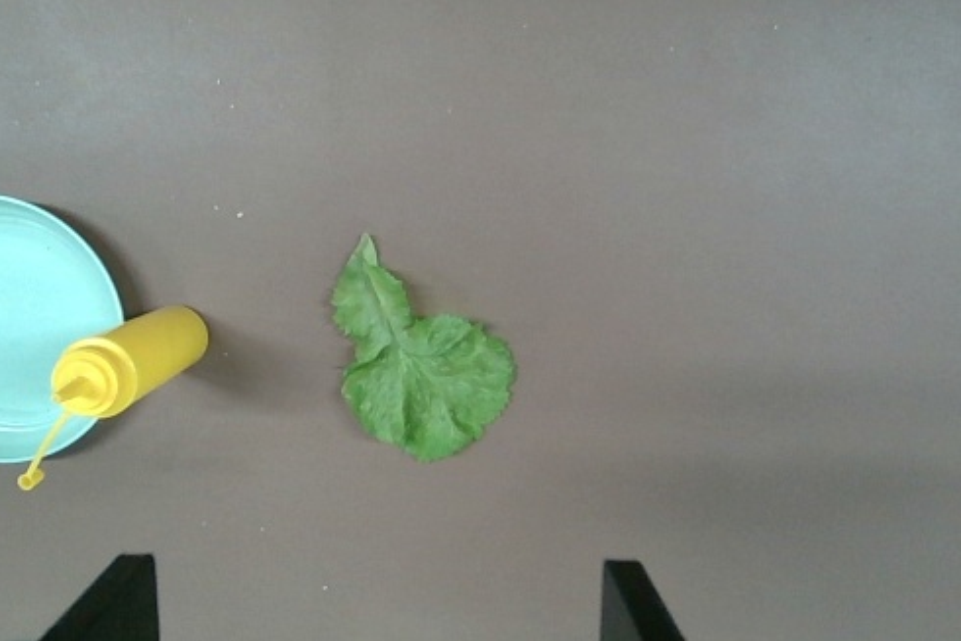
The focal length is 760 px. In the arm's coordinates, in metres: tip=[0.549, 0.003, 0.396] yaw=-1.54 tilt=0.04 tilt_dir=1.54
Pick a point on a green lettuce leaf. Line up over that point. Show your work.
Green lettuce leaf: at (424, 367)
Where the gripper would land: (438, 323)
Offset right in the image ≈ -0.011 m
Offset up in the image ≈ -0.033 m
Image right, in the arm's axes = (cos(yaw), sin(yaw)) = (cos(-1.54), sin(-1.54)) = (0.031, -1.000)
Image up, in the arm's axes = (-sin(yaw), cos(yaw)) = (1.000, 0.031)
Move = offset right · image right + offset up · image up = -0.011 · (0.031, -1.000) + (-0.033) · (1.000, 0.031) = (-0.033, 0.010) m
Goal = tip + move = (0.549, 0.003) + (-0.033, 0.010) = (0.516, 0.013) m
Distance to move = √((-0.033)² + 0.010²) = 0.034 m
Already lined up (within 0.02 m)? 0.034 ≥ 0.02, so no
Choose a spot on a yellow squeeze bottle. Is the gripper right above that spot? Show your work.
Yellow squeeze bottle: at (136, 359)
Where the gripper would land: (438, 323)
Offset right in the image ≈ -0.172 m
Offset up in the image ≈ -0.003 m
Image right, in the arm's axes = (cos(yaw), sin(yaw)) = (cos(-1.54), sin(-1.54)) = (0.031, -1.000)
Image up, in the arm's axes = (-sin(yaw), cos(yaw)) = (1.000, 0.031)
Move = offset right · image right + offset up · image up = -0.172 · (0.031, -1.000) + (-0.003) · (1.000, 0.031) = (-0.008, 0.172) m
Goal = tip + move = (0.549, 0.003) + (-0.008, 0.172) = (0.541, 0.175) m
Distance to move = √((-0.008)² + 0.172²) = 0.172 m
Lined up (within 0.02 m)? 0.172 ≥ 0.02, so no
